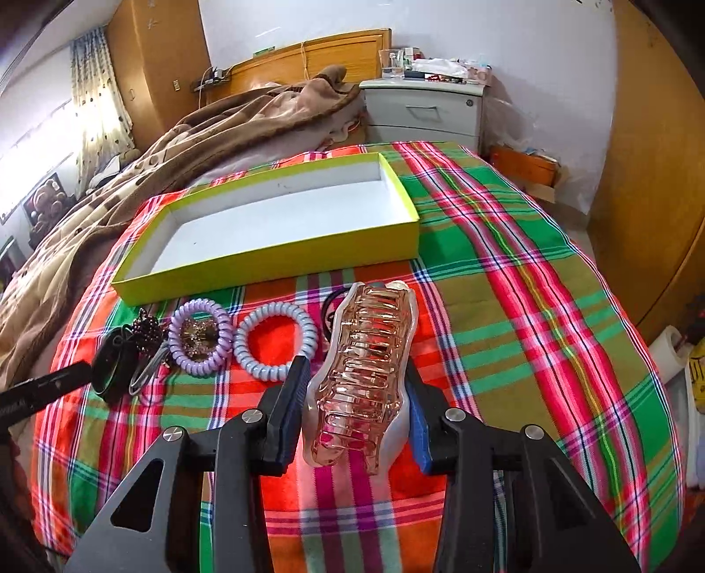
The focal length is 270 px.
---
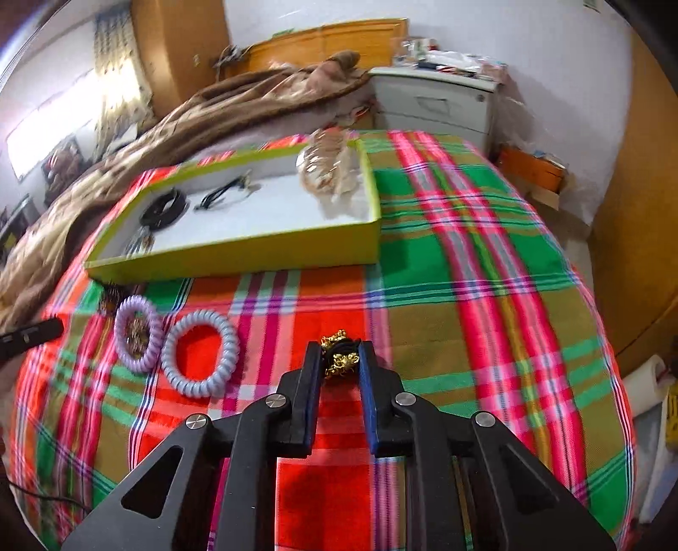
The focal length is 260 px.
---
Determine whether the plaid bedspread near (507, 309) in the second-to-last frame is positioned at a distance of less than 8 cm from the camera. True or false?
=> False
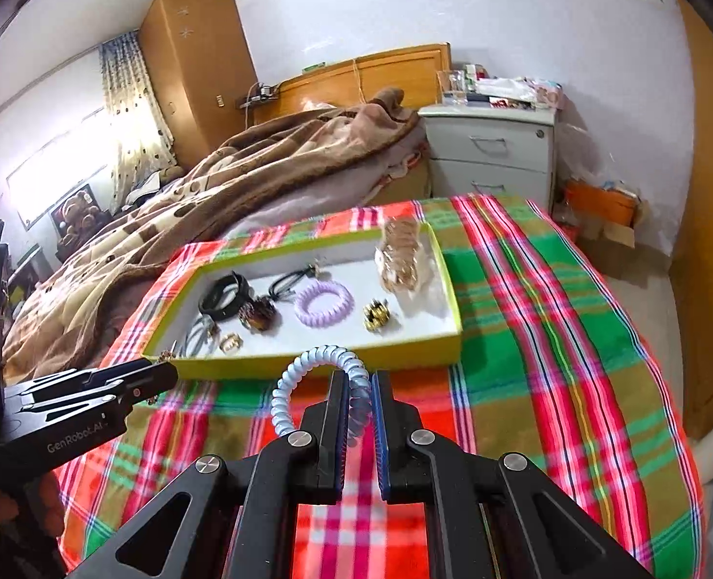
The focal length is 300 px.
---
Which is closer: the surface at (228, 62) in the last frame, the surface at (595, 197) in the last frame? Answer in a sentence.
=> Between the surface at (228, 62) in the last frame and the surface at (595, 197) in the last frame, the one closer to the camera is the surface at (595, 197) in the last frame.
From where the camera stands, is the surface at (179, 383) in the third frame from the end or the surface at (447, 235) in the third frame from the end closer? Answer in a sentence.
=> Of the surface at (179, 383) in the third frame from the end and the surface at (447, 235) in the third frame from the end, the lower depth value goes to the surface at (179, 383) in the third frame from the end.
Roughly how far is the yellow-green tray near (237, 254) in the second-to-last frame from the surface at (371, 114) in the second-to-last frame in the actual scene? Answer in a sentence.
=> The direct distance between the yellow-green tray near (237, 254) in the second-to-last frame and the surface at (371, 114) in the second-to-last frame works out to 86 cm.
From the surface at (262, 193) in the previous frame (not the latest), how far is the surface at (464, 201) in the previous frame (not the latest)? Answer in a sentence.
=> Measured in 3D, the distance from the surface at (262, 193) in the previous frame (not the latest) to the surface at (464, 201) in the previous frame (not the latest) is 19 cm.
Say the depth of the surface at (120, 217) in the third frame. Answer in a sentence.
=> The range from the camera to the surface at (120, 217) in the third frame is 157 cm.
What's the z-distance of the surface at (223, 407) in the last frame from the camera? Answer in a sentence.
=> The surface at (223, 407) in the last frame has a depth from the camera of 20 cm.
